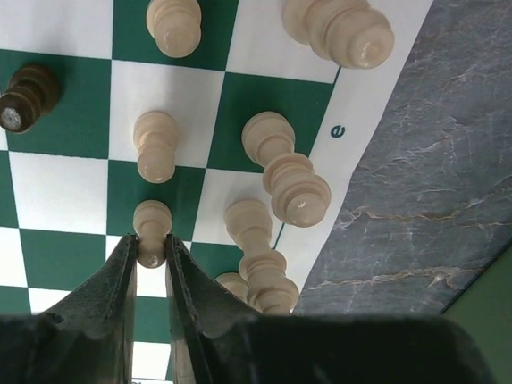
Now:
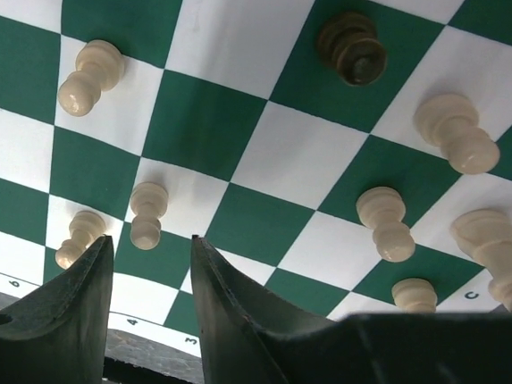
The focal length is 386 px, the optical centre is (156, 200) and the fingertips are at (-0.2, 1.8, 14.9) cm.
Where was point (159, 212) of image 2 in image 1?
out of view
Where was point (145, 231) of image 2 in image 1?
out of view
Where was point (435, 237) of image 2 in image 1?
[218, 233]
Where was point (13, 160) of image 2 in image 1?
out of view
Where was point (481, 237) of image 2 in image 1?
[236, 227]
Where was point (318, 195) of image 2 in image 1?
[100, 221]
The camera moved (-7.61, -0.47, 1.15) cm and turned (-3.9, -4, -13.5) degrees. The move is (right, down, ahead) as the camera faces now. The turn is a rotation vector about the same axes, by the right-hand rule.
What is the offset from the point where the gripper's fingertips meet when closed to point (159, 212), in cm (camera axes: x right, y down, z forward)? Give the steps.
Same point in image 1: out of view, so can't triangulate
Depth ≈ 16.1 cm
Right of the camera = (x − centre x) × depth / focal length = (159 − 156) × 16.1 / 386 = 0.1 cm
Down from the camera = (y − centre y) × depth / focal length = (212 − 200) × 16.1 / 386 = 0.5 cm
Offset = (right, down, depth) − fingertips = (0.1, 0.5, 16.1) − (-0.2, 1.8, 14.9) = (0.3, -1.3, 1.2) cm
Between the fingers? no
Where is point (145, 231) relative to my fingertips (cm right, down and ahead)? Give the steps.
Same point in image 1: out of view, so can't triangulate
Depth ≈ 14.6 cm
Right of the camera = (x − centre x) × depth / focal length = (145 − 156) × 14.6 / 386 = -0.4 cm
Down from the camera = (y − centre y) × depth / focal length = (231 − 200) × 14.6 / 386 = 1.2 cm
Offset = (right, down, depth) − fingertips = (-0.4, 1.2, 14.6) − (-0.2, 1.8, 14.9) = (-0.2, -0.6, -0.3) cm
Between the fingers? yes
